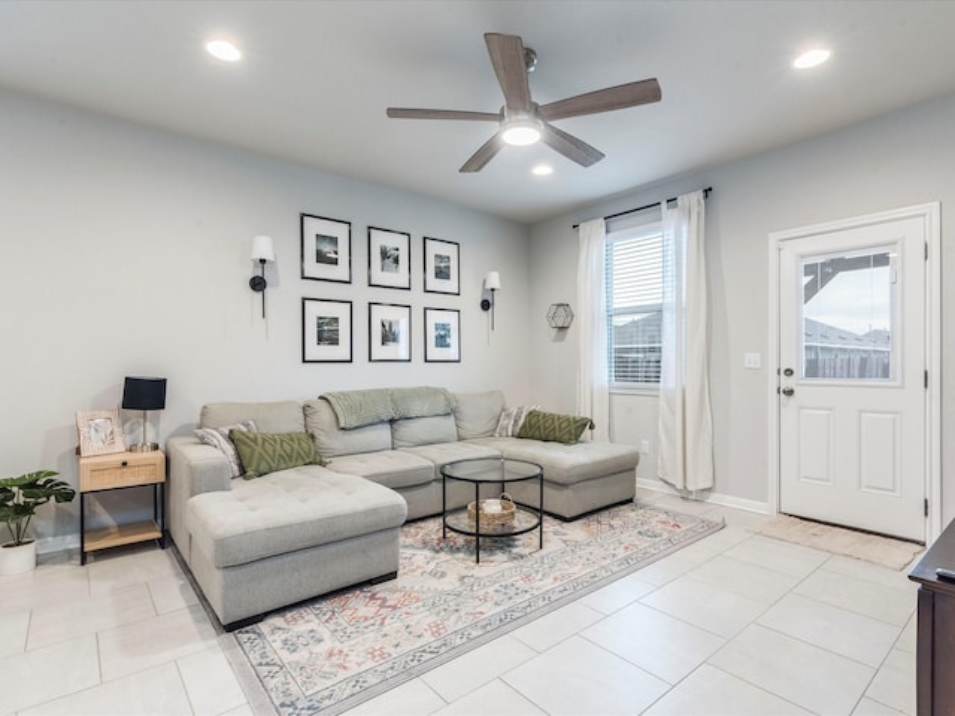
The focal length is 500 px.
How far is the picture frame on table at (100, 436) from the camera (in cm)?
299.6
